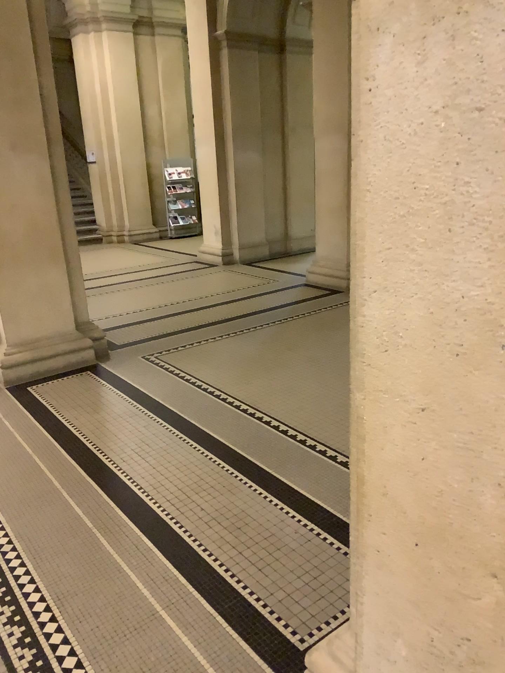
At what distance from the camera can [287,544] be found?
234cm

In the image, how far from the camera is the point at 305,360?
14.3 ft

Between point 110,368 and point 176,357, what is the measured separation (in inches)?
20.8

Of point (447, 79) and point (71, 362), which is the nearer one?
point (447, 79)

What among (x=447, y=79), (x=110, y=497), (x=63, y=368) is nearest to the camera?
(x=447, y=79)

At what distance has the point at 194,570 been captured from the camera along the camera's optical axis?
2.21m

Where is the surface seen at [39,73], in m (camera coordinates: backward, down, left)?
(-4.08, -1.87, 1.55)

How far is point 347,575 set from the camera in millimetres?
2111

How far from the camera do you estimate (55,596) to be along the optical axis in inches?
83.3

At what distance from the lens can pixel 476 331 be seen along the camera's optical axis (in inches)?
33.3

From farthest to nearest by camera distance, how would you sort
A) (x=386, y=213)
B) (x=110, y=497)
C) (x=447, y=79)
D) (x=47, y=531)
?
(x=110, y=497) → (x=47, y=531) → (x=386, y=213) → (x=447, y=79)

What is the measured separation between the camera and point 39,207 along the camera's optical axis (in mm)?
4199

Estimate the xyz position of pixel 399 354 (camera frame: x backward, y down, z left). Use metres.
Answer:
(-0.98, 0.05, -0.26)

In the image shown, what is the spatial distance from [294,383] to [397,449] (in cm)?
291

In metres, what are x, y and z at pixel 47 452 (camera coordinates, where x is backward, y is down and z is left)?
(-3.20, 0.71, 1.17)

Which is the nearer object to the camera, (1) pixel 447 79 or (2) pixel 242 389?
(1) pixel 447 79

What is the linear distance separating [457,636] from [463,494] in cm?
29

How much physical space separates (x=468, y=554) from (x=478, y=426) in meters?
0.24

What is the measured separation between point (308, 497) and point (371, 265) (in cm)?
190

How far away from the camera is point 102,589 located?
2145 millimetres

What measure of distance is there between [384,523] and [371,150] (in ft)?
2.33

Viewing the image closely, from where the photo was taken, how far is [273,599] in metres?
2.05

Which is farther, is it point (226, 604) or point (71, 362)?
point (71, 362)
